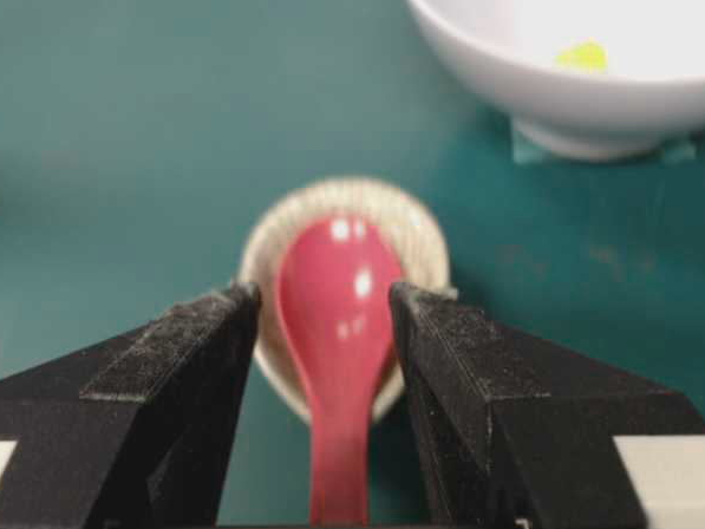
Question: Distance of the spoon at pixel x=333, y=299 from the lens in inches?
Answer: about 8.8 in

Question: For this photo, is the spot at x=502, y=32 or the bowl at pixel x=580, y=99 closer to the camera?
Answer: the bowl at pixel x=580, y=99

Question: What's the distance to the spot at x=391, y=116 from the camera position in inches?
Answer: about 12.5 in

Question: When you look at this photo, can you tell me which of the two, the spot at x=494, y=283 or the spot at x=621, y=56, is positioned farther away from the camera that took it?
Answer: the spot at x=621, y=56

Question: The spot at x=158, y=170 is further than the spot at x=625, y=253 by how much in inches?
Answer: about 1.7 in

